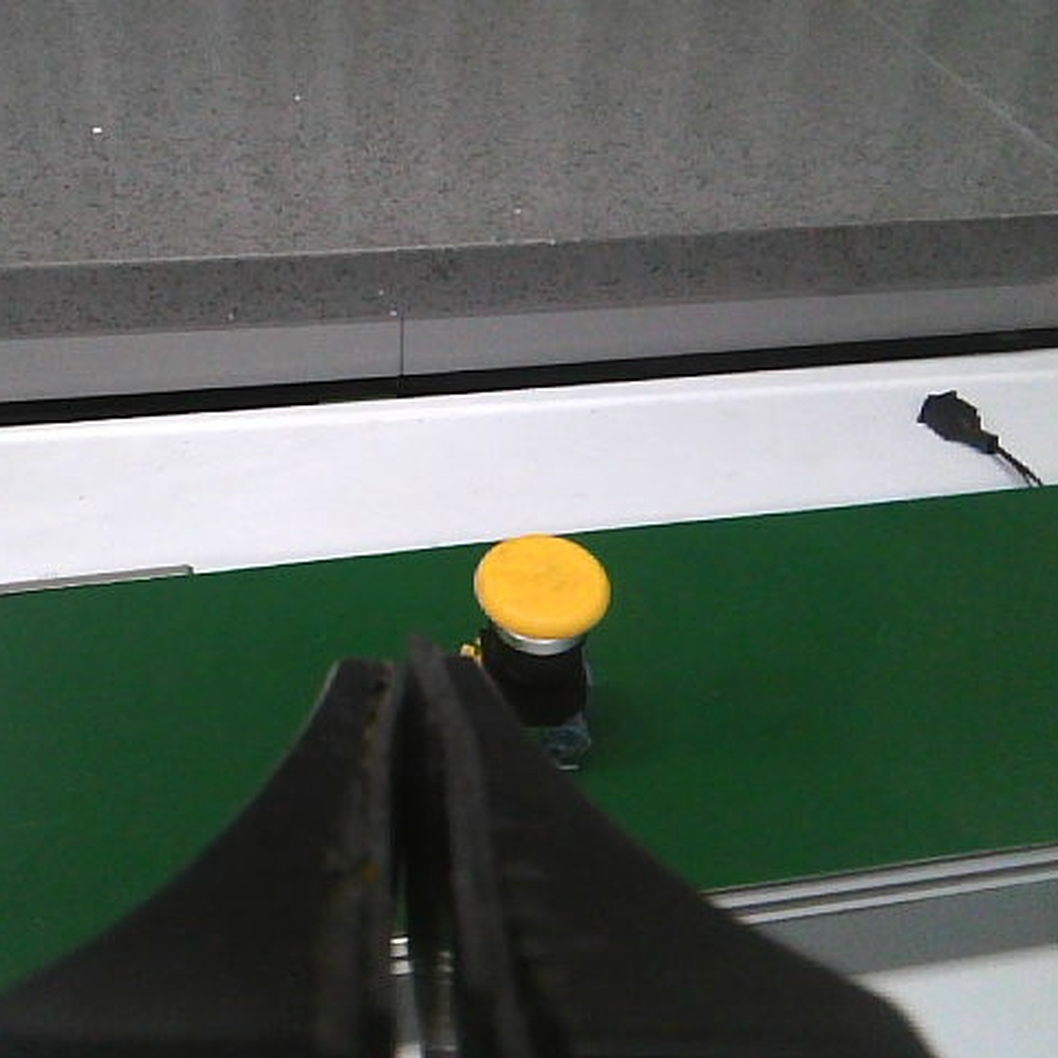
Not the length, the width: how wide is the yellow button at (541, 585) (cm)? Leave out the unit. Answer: 3.7
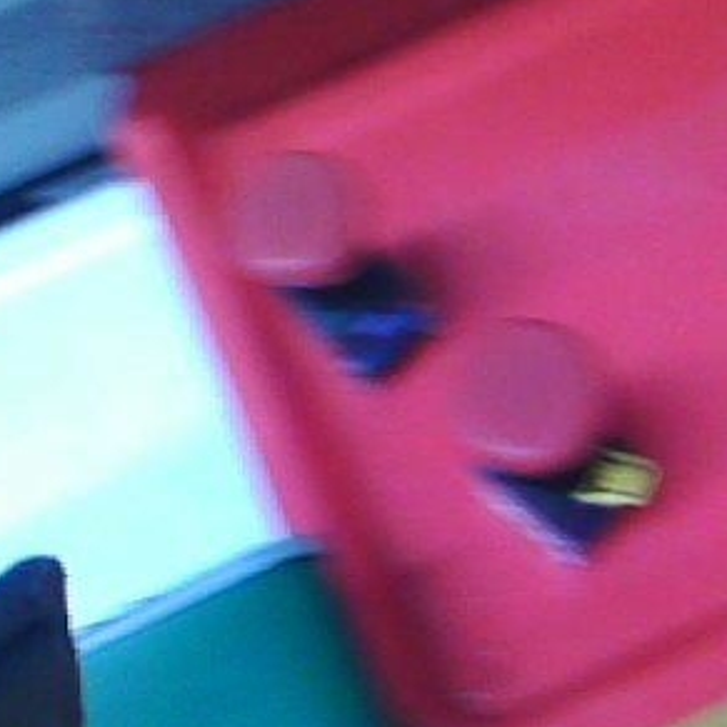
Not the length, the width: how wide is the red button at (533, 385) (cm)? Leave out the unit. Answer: 3.4
